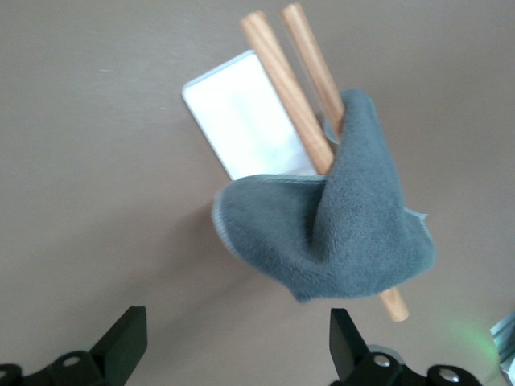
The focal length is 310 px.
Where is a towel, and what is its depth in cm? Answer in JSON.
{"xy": [353, 234], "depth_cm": 16.9}
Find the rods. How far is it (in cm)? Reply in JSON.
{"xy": [282, 80], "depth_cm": 18.1}
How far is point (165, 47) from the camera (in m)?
0.277
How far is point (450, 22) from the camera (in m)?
0.375
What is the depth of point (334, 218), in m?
0.172
